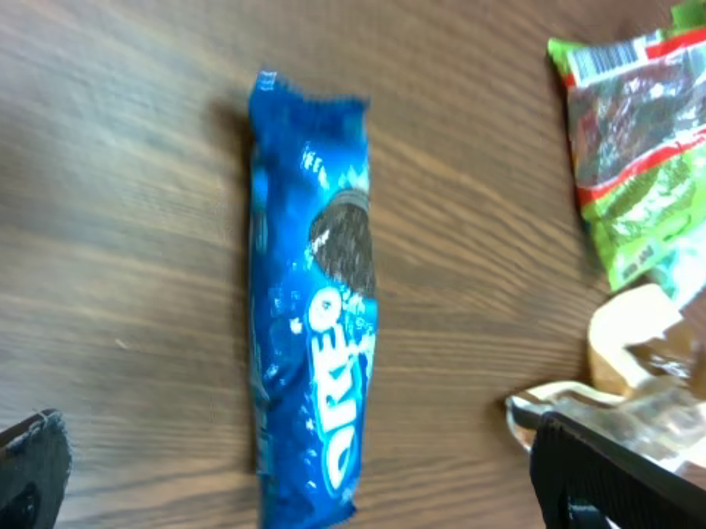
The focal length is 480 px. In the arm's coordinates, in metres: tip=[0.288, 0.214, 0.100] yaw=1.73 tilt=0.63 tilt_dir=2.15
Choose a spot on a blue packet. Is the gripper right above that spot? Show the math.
Blue packet: at (314, 306)
Going straight down, the gripper lands at: (145, 309)
Error right in the image ≈ 0.054 m
Error up in the image ≈ 0.002 m
Image right, in the arm's axes = (cos(yaw), sin(yaw)) = (cos(1.73), sin(1.73)) = (-0.159, 0.987)
Image up, in the arm's axes = (-sin(yaw), cos(yaw)) = (-0.987, -0.159)
Move = error right * image right + error up * image up = 0.054 * (-0.159, 0.987) + 0.002 * (-0.987, -0.159) = (-0.011, 0.053) m
Target = tip + move = (0.288, 0.214) + (-0.011, 0.053) = (0.277, 0.267) m
Length of the move = sqrt((-0.011)^2 + 0.053^2) = 0.054 m
Lined up (within 0.02 m)? 0.054 >= 0.02, so no
